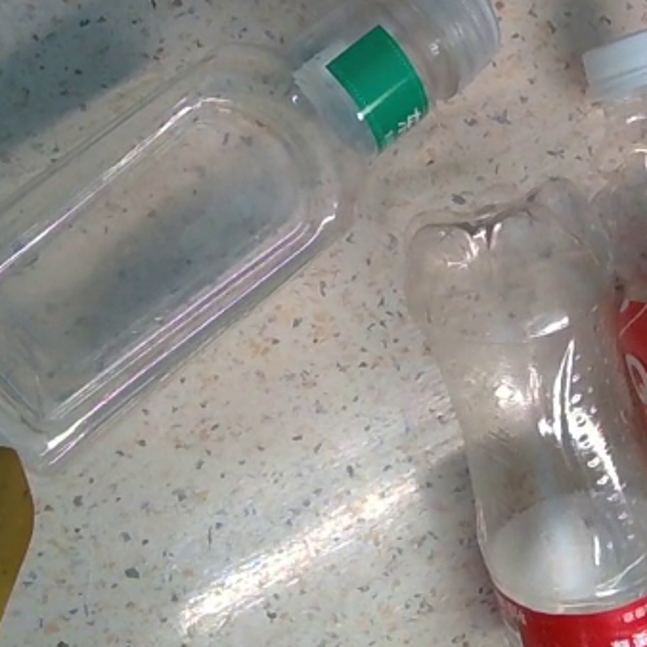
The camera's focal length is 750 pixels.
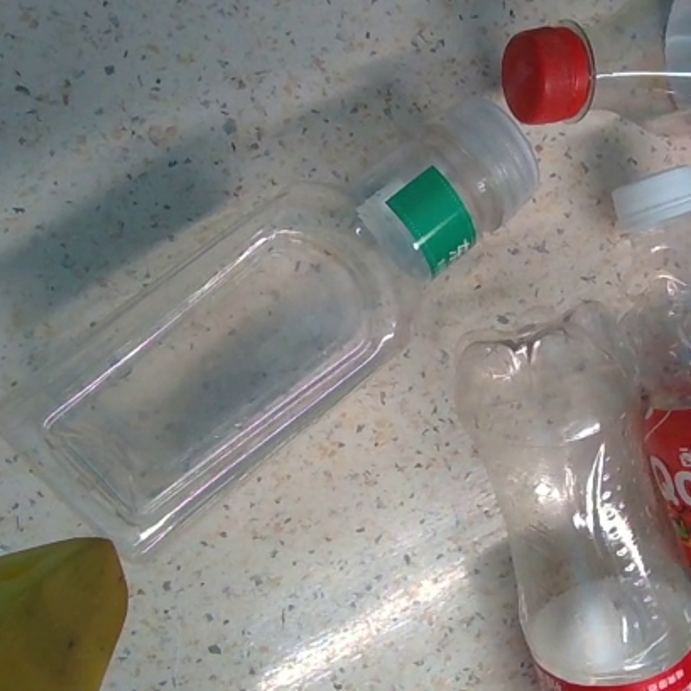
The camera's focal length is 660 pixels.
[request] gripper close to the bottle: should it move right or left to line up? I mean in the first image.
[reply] left
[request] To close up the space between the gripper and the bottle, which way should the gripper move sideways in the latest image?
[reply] left
